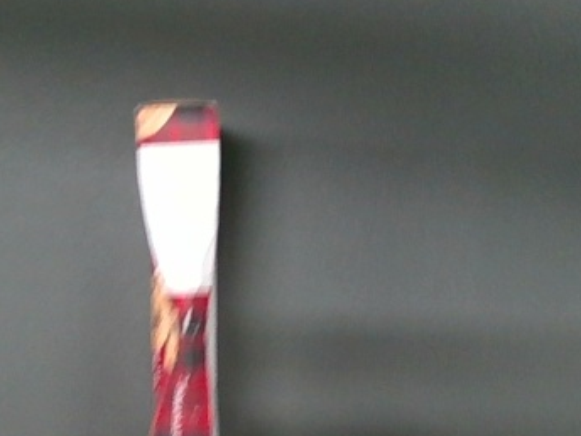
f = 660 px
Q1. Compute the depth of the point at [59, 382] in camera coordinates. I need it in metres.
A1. Approximately 0.388 m.

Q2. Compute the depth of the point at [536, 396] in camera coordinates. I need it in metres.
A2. Approximately 0.403 m.

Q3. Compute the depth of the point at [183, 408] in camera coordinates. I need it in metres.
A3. Approximately 0.308 m.

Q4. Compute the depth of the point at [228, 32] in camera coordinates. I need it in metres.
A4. Approximately 0.399 m.

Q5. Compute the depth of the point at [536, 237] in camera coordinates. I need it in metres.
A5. Approximately 0.405 m.

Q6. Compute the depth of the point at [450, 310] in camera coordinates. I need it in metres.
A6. Approximately 0.401 m.

